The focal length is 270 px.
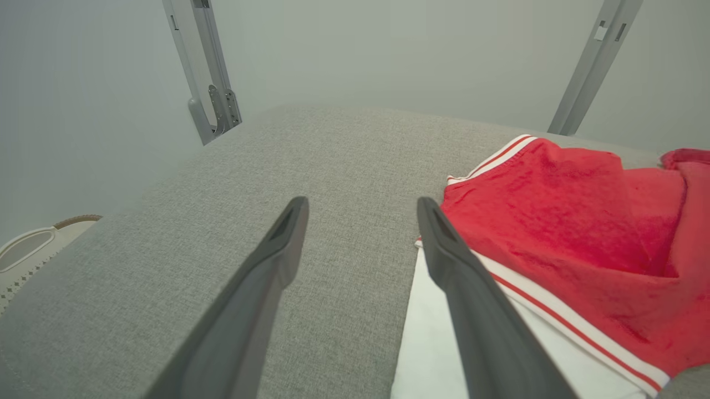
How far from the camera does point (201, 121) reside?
83.8cm

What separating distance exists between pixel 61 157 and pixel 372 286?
28.70 inches

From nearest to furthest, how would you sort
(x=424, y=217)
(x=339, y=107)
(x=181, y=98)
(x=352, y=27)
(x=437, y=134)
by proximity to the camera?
(x=424, y=217), (x=437, y=134), (x=339, y=107), (x=352, y=27), (x=181, y=98)

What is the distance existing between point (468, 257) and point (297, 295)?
148 millimetres

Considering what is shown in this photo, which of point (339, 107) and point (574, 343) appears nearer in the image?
point (574, 343)

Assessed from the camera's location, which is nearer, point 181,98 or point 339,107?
point 339,107

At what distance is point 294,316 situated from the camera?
18.1cm

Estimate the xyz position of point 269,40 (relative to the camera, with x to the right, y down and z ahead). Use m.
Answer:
(-0.244, -0.434, 0.766)

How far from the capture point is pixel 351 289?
0.636ft

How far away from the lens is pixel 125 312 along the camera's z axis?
182 mm

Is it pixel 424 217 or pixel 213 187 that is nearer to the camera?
pixel 424 217

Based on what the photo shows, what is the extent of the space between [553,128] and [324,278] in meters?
0.754

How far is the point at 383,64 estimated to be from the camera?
2.343ft

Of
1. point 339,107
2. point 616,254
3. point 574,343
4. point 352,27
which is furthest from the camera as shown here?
point 352,27

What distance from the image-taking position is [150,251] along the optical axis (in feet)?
0.725

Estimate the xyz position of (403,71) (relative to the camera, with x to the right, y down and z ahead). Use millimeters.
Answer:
(128, -317, 711)

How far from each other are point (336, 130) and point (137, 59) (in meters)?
0.598

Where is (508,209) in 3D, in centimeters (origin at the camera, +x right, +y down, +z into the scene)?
(13.3, 1.6, 23.3)

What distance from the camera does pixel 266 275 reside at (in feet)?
0.238

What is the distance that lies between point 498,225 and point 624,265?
0.299 feet

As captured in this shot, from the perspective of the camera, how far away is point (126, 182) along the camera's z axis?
26.49 inches

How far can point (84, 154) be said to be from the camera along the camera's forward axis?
57.3 cm

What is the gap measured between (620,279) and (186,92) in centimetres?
96.2
